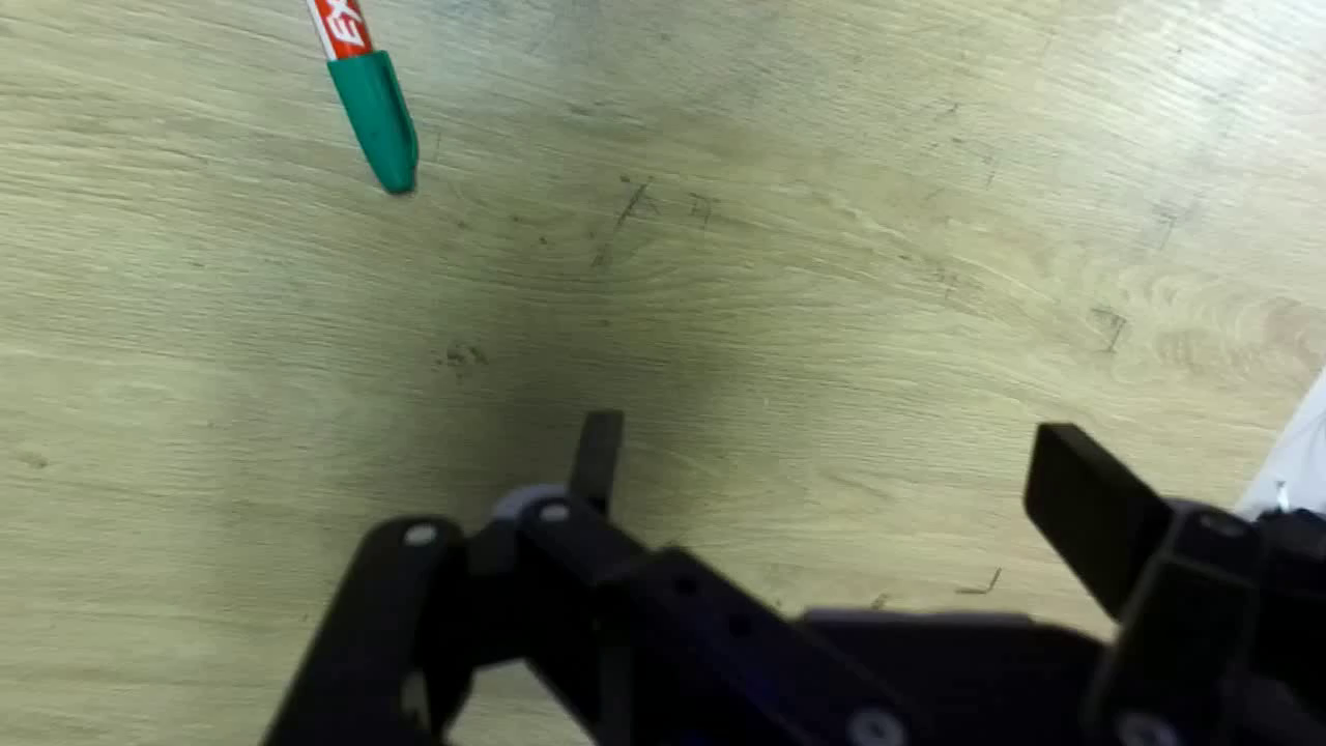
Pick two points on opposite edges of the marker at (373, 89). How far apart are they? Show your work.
Real span ≈ 2.2 cm
Endpoints: (342, 102), (396, 80)
Span in pixels = √((396 - 342)² + (102 - 80)²) = 58 px
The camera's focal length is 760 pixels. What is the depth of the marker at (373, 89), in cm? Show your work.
Depth = focal length × real span / span in pixels = 760 × 2.2 / 58 = 28.8 cm
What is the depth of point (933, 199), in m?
0.377
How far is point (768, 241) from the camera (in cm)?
36.5
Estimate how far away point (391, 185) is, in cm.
30.9
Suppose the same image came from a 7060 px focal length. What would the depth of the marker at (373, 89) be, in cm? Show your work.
Depth = focal length × real span / span in pixels = 7060 × 2.2 / 58 = 267.8 cm
